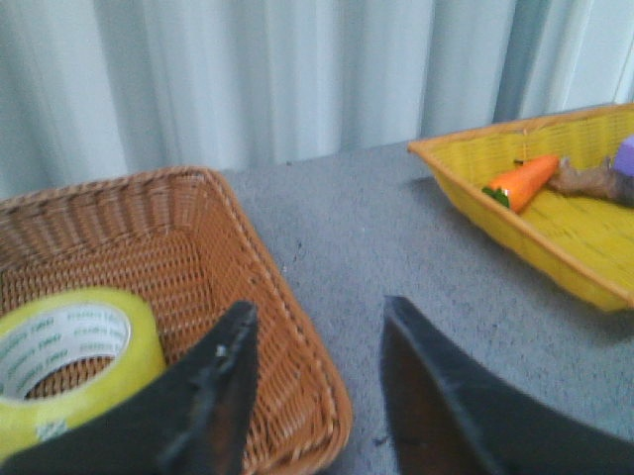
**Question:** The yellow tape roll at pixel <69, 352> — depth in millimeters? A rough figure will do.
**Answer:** Roughly 338 mm from the viewpoint.

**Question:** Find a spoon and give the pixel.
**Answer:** I can't answer that: there isn't a spoon in the photo.

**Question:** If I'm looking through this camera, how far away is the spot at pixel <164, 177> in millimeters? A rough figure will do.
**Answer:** That's 461 mm.

